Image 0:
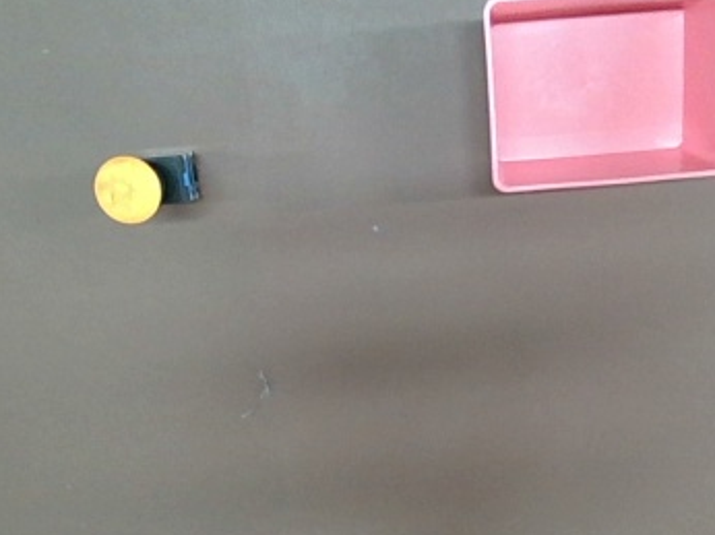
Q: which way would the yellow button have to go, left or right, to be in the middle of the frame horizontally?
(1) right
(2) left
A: (1)
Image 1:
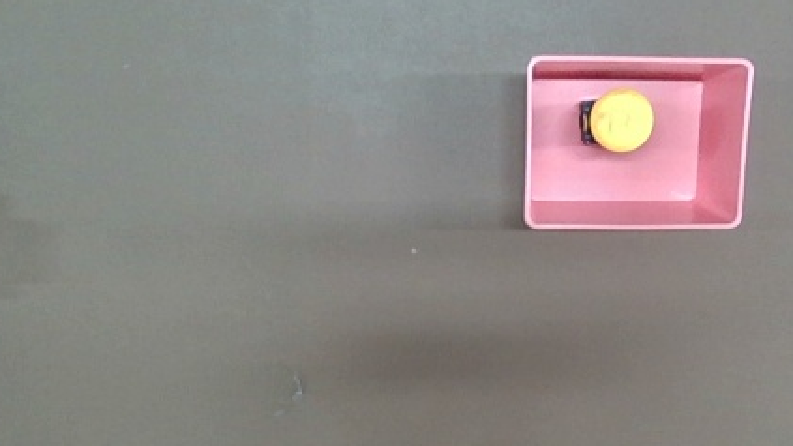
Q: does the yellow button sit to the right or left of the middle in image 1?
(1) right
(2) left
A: (1)
